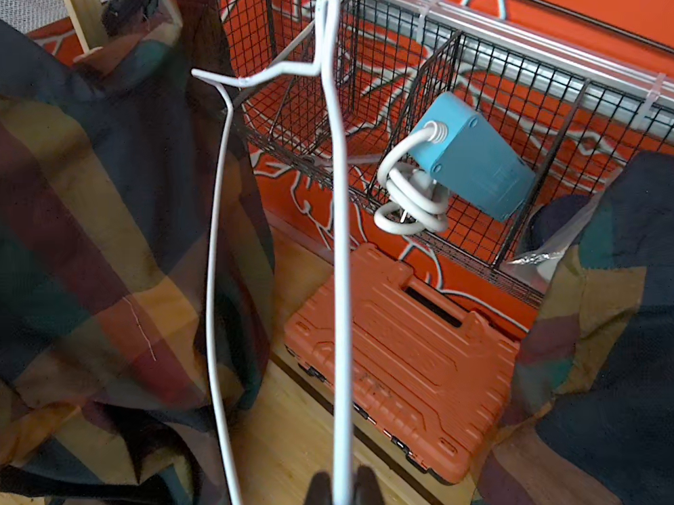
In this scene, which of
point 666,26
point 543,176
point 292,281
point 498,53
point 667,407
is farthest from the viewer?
point 292,281

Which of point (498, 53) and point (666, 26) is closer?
point (666, 26)

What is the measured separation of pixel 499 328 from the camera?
0.62 meters

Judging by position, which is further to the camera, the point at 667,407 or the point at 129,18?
the point at 129,18

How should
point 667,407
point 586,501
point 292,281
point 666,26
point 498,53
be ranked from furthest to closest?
1. point 292,281
2. point 498,53
3. point 666,26
4. point 586,501
5. point 667,407

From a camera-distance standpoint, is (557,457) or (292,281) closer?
(557,457)

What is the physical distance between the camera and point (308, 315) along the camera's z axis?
0.60 metres

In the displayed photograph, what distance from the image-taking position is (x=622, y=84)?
13.15 inches

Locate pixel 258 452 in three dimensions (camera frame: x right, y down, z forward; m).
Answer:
(-0.092, 0.219, 0.548)

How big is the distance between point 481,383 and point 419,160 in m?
0.34

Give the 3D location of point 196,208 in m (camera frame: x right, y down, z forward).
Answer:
(-0.127, -0.038, 0.414)

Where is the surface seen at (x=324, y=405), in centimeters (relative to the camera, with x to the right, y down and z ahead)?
(-1.5, 18.0, 58.3)

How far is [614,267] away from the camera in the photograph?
8.90 inches

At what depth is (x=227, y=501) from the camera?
444 mm

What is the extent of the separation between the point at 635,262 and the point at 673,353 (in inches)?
1.60

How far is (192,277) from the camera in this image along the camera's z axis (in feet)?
1.34

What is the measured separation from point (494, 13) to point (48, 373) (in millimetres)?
448

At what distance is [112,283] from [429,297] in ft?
1.33

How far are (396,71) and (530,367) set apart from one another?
322 mm

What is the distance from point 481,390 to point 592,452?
31.2cm

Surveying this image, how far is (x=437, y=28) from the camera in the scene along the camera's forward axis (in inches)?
15.52

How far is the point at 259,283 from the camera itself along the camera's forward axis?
1.851 ft

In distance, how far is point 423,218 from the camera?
0.30 meters
